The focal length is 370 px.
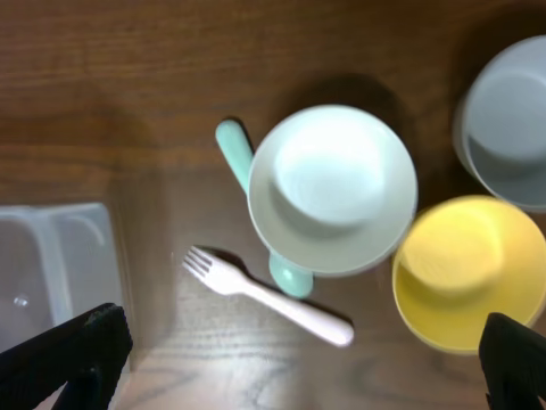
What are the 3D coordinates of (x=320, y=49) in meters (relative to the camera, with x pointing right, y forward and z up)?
(0.037, 0.286, 0.122)

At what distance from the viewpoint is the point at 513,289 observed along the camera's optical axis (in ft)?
0.933

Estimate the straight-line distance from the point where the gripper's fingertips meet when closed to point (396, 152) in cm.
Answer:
20.1

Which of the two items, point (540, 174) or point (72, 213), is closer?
point (540, 174)

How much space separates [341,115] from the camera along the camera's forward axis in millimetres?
261

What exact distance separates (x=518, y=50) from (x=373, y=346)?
260 millimetres

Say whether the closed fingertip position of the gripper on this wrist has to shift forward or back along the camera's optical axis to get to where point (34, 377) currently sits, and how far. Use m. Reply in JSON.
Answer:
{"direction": "back", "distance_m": 0.027}

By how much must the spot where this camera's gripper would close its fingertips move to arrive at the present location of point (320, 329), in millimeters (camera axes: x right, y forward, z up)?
(35, 223, -73)

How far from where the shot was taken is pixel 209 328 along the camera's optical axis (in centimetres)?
32.9

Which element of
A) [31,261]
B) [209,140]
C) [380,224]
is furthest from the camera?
[31,261]

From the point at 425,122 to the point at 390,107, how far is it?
0.031 metres

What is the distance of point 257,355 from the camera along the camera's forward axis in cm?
33.1

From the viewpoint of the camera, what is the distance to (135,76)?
0.977ft

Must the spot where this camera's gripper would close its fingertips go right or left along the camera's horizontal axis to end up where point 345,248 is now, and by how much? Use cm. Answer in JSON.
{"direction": "right", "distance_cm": 5.0}

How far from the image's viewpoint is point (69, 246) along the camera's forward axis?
323mm

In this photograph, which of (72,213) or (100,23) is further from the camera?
(72,213)

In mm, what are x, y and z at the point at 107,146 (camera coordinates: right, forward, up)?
(-133, 308, 48)

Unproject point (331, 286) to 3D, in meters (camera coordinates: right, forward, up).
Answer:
(0.051, 0.317, -0.070)

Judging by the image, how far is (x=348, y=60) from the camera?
11.28 inches

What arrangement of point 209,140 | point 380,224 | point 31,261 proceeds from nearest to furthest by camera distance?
point 380,224 < point 209,140 < point 31,261

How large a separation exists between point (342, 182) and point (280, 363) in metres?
0.171

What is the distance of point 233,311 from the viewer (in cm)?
32.5

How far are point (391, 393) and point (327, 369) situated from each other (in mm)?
65

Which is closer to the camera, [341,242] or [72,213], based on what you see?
[341,242]

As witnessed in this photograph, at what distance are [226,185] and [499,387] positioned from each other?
250mm

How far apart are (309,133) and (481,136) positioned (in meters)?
0.141

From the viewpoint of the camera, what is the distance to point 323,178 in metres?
0.301
